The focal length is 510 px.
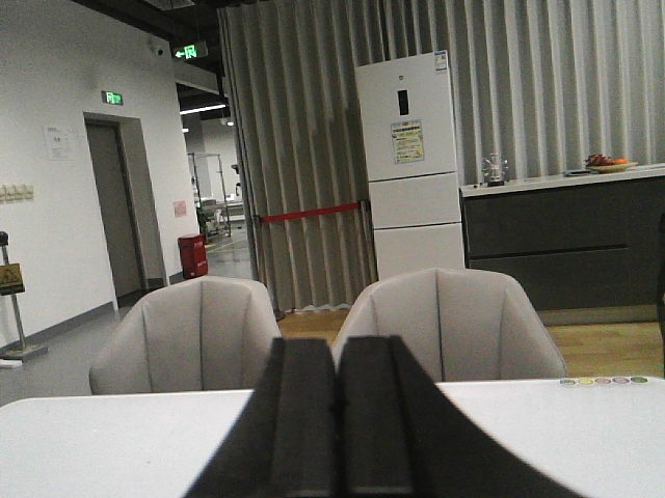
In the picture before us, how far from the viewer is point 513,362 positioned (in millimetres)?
1000

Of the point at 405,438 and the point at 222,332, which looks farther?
the point at 222,332

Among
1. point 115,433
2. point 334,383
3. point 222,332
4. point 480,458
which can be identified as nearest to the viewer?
point 480,458

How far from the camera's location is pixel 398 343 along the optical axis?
0.11 m

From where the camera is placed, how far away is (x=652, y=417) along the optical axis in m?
0.74

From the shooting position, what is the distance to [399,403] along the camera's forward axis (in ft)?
0.30

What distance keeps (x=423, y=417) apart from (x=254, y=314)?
1204 millimetres

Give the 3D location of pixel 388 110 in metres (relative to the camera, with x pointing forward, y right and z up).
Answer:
(3.126, 0.360, 0.773)

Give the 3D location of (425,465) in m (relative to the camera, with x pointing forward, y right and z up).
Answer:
(0.076, 0.014, -0.034)

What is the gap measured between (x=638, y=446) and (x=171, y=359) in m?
1.03

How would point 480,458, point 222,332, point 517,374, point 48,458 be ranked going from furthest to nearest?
point 222,332 > point 517,374 > point 48,458 > point 480,458

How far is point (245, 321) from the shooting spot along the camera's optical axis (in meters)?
1.27

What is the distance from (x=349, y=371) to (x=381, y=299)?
1.04 metres

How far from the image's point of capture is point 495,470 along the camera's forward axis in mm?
75

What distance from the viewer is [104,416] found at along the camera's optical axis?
953mm

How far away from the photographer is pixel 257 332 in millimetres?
1234

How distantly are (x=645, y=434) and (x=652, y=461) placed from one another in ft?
0.22

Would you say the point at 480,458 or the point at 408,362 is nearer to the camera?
the point at 480,458

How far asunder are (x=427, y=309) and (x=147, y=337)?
712 mm

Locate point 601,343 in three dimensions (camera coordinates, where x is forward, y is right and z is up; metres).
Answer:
(2.879, 1.517, -0.597)

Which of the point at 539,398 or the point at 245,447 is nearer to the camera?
the point at 245,447

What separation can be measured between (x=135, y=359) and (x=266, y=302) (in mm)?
354

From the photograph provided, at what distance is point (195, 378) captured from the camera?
1.32 m
